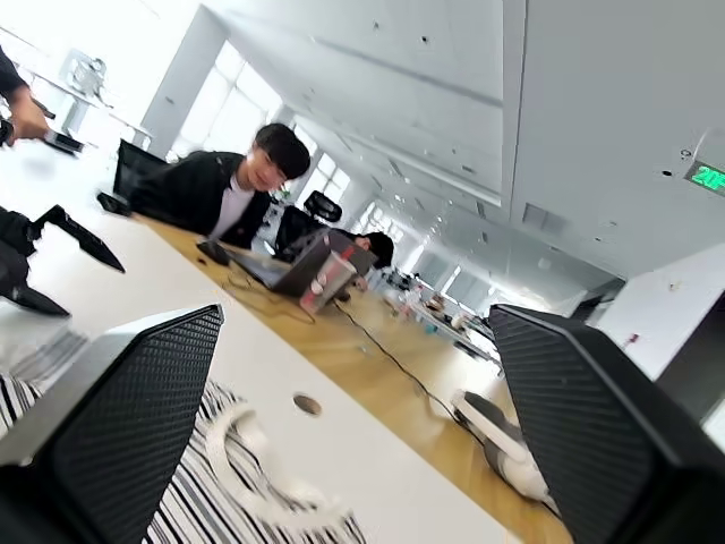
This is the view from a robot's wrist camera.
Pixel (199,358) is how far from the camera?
Approx. 8.9 cm.
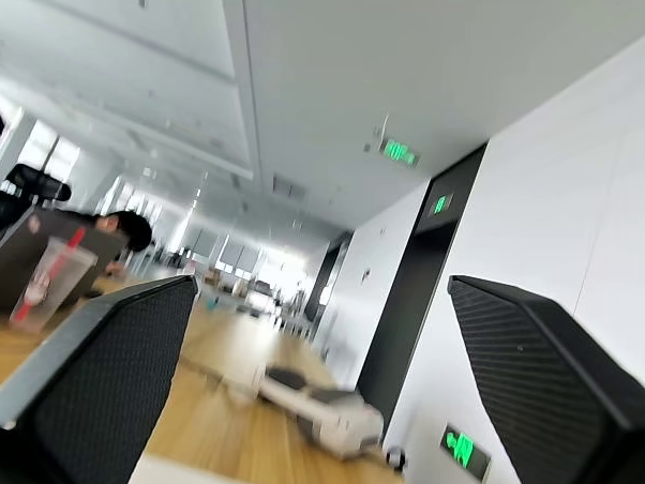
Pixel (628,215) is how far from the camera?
Approx. 115.5 cm.
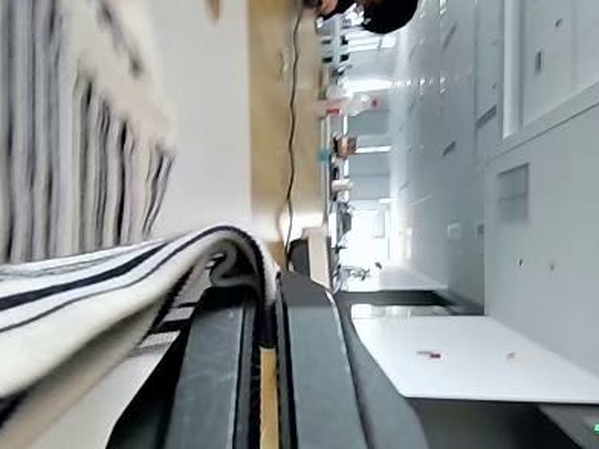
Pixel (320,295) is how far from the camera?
Approx. 8.0 cm.
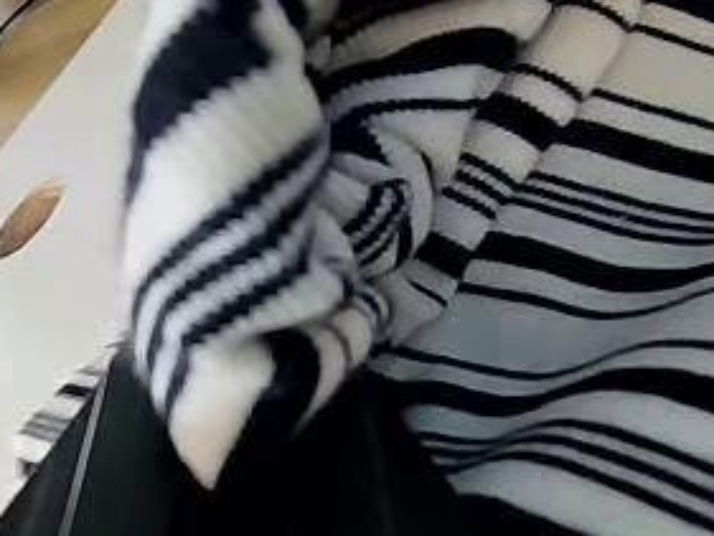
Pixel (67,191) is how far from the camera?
Approx. 33.8 cm.
